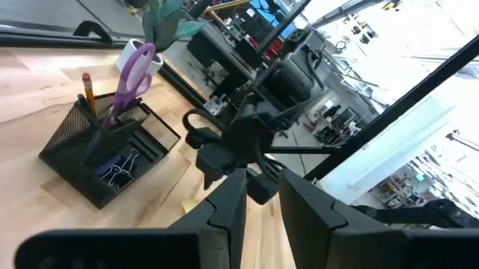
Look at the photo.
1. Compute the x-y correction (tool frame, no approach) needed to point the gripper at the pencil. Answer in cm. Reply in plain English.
The move is 16.9 cm left and 2.8 cm up.
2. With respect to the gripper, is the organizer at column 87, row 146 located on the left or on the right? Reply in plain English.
That's left.
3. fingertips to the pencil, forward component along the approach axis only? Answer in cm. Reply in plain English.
Looks like 15.2 cm.
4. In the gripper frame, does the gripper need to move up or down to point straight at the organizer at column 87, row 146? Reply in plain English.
In gripper coordinates, pointing straight at the organizer at column 87, row 146 requires the gripper to move down.
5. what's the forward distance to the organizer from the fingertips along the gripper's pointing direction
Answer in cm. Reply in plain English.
19.5 cm more.
